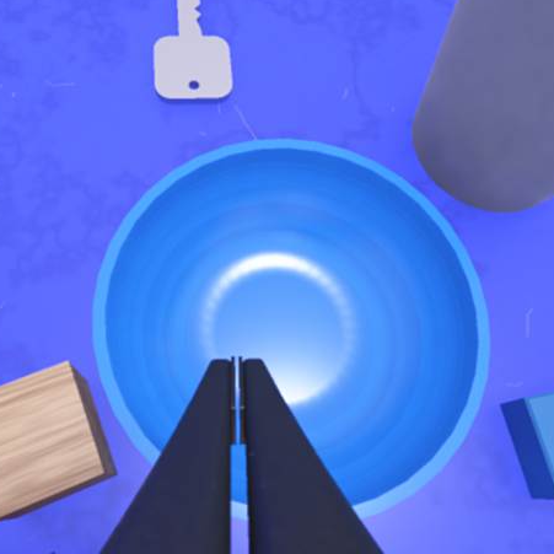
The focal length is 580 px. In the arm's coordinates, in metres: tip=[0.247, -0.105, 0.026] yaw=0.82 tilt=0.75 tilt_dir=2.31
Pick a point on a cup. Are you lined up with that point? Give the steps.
Cup: at (528, 84)
Going straight down, the gripper lands at: (227, 396)
Gap right in the image ≈ 0.069 m
Gap up in the image ≈ 0.065 m
Image right, in the arm's axes = (cos(yaw), sin(yaw)) = (cos(0.82), sin(0.82)) = (0.682, 0.731)
Image up, in the arm's axes = (-sin(yaw), cos(yaw)) = (-0.731, 0.682)
Move = gap right · image right + gap up · image up = 0.069 · (0.682, 0.731) + 0.065 · (-0.731, 0.682) = (0.000, 0.095) m
New position = tip + move = (0.247, -0.105) + (0.000, 0.095) = (0.247, -0.010) m
Distance to move = √(0.000² + 0.095²) = 0.095 m
Lined up (within 0.02 m)? 0.095 ≥ 0.02, so no
